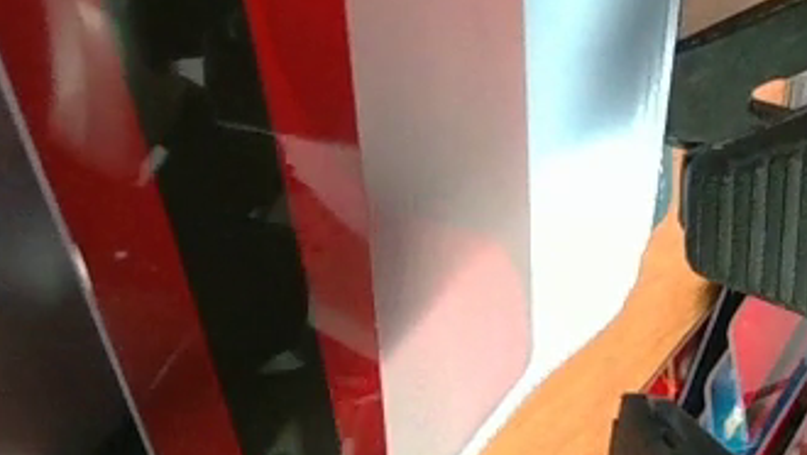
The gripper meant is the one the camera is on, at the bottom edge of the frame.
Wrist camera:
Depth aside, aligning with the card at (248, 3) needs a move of 1.3 cm to the left and 4.6 cm up.
